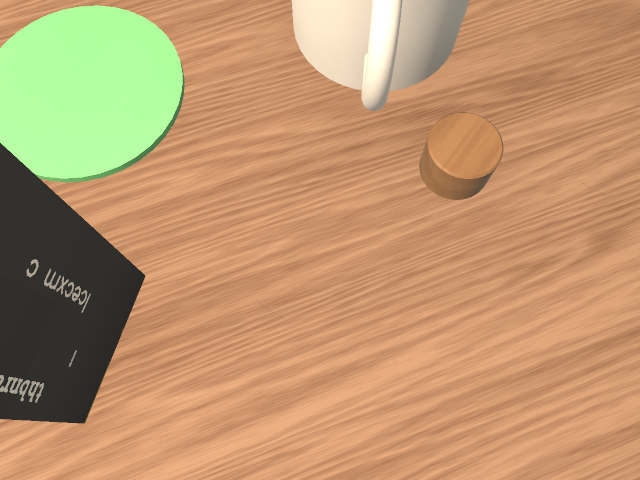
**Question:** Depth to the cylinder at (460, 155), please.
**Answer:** 8.9in

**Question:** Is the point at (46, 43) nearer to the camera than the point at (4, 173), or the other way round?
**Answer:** the point at (4, 173)

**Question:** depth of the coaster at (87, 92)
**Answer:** 10.2in

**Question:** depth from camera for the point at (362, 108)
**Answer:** 10.3in

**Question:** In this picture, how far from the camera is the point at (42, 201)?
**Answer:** 5.9in

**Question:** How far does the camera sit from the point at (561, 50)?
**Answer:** 10.7in

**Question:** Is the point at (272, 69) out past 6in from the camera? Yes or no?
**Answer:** yes

